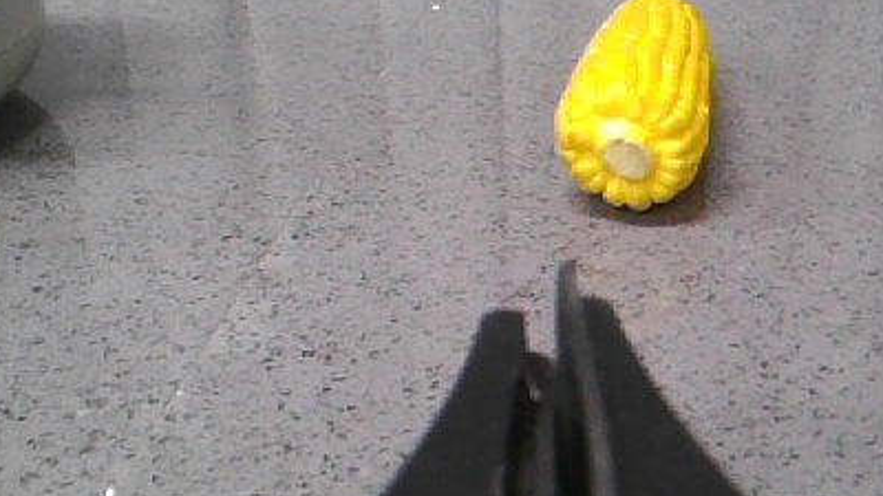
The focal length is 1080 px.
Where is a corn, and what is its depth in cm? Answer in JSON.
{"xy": [636, 104], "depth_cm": 34.8}
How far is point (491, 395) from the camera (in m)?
0.093
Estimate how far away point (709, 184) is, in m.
0.388
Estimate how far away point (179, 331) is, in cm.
30.6
